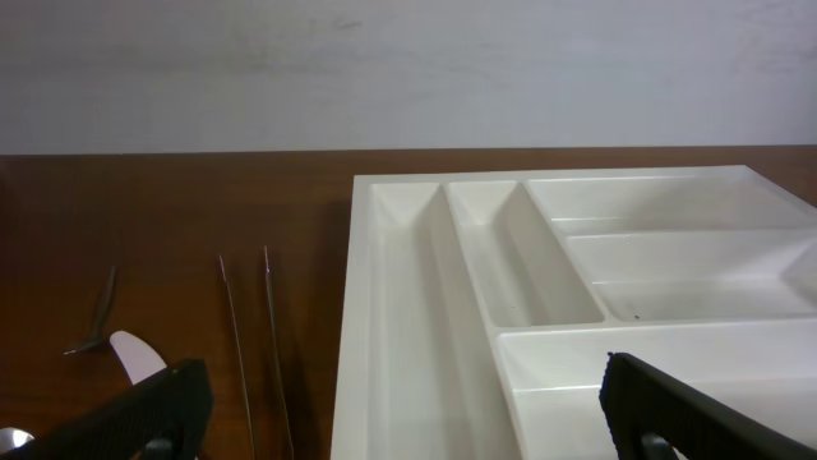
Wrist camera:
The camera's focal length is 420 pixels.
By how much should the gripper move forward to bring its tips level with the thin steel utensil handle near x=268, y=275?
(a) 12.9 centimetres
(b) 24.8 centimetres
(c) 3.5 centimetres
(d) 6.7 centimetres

(b)

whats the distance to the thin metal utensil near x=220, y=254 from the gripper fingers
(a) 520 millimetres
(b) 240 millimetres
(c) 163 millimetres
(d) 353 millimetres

(d)

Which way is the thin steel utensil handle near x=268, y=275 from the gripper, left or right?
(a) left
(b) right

(a)

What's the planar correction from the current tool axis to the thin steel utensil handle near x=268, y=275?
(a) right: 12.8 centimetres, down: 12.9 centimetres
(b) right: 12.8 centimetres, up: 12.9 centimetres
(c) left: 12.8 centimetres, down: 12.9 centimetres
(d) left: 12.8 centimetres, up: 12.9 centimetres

(c)

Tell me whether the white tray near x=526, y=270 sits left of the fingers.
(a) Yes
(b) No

(b)

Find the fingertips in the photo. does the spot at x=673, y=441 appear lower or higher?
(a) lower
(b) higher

(a)

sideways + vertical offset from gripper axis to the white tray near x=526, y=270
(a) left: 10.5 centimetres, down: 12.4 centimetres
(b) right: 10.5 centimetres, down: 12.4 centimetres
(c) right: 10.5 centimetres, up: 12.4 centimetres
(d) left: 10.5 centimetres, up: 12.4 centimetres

(b)

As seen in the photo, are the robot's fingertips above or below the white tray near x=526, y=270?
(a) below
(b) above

(a)

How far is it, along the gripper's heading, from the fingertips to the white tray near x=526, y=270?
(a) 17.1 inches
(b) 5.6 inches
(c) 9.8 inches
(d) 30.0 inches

(c)

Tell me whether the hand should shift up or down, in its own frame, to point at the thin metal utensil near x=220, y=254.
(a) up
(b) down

(b)

